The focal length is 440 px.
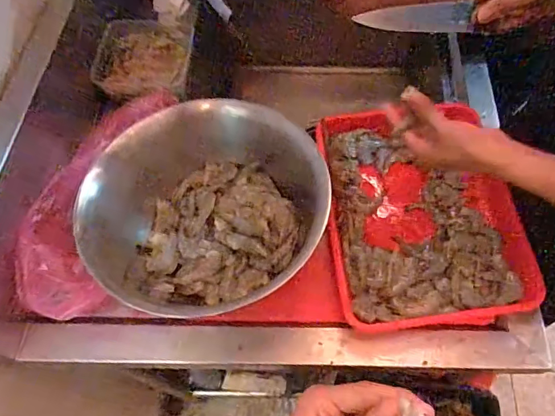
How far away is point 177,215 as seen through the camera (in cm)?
65.9

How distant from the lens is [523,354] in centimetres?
55.1

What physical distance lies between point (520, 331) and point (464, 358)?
0.091 metres

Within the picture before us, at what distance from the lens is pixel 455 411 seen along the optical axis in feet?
2.841

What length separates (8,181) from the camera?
61.2 centimetres

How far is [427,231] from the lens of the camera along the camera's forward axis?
0.635 m

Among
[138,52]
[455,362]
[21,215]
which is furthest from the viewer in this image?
[138,52]

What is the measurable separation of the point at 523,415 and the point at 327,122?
114.3 centimetres

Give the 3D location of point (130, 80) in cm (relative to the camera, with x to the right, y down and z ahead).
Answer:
(-25.3, -22.3, 81.2)

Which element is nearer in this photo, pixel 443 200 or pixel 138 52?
pixel 443 200

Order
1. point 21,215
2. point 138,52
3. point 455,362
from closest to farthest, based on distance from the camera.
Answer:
point 455,362
point 21,215
point 138,52

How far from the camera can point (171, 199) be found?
0.680m

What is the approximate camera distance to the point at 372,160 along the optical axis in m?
0.711

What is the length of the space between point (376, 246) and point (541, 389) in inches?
41.29

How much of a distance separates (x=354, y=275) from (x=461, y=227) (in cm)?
17.8

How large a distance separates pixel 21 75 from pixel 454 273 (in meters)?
0.655

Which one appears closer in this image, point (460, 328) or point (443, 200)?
point (460, 328)

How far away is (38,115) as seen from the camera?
2.175ft

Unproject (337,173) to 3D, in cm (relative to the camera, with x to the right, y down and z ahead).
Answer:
(9.8, -5.4, 70.0)

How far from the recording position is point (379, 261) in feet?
2.061

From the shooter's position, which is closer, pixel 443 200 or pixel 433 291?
pixel 433 291

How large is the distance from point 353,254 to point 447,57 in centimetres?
44.5

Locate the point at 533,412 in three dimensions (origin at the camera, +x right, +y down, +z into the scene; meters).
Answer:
(0.776, 0.620, 1.245)
